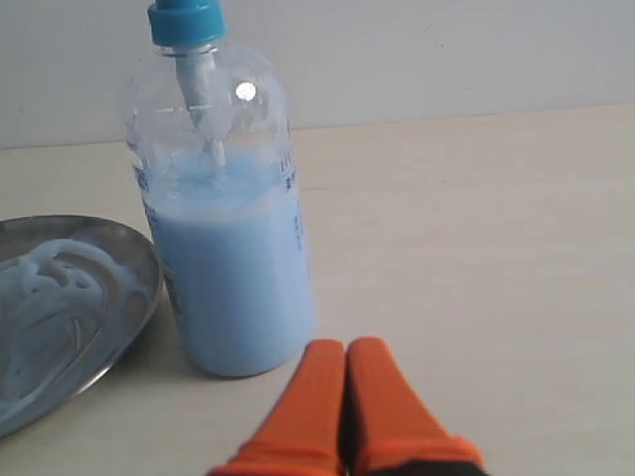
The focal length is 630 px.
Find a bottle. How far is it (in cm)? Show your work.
Location: (207, 123)
Edges: (134, 161), (289, 139)
Apparent span = √((289 − 134)² + (161 − 139)²) = 157 px
True span ≈ 8.0 cm
Depth = focal length × true span / apparent span = 630 × 8.0 / 157 = 32.1 cm
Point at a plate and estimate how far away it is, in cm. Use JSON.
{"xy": [41, 299], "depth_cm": 46.1}
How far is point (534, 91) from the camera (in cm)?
66.1
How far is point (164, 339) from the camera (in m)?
0.418
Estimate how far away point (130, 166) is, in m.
0.649
